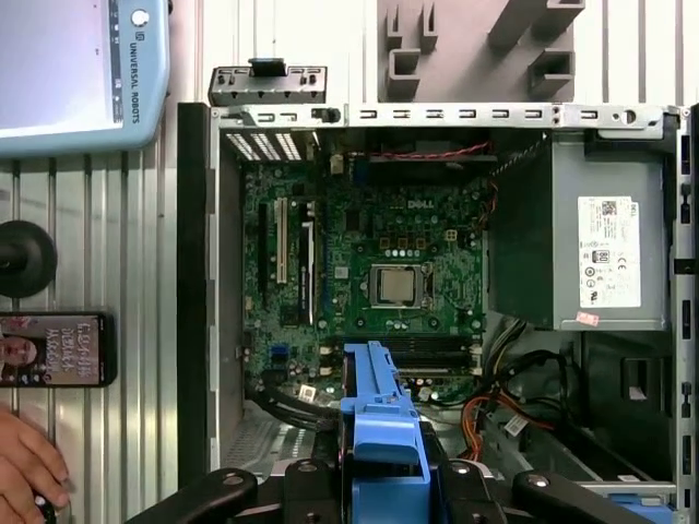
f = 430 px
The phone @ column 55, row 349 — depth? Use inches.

17.6 in

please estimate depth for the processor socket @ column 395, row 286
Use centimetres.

43.2 cm

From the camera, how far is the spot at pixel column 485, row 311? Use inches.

17.7 in

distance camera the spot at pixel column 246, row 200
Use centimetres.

44.1 cm

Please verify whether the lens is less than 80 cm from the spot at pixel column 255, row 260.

yes

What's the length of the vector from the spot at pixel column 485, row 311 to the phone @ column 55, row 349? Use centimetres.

45.1 cm

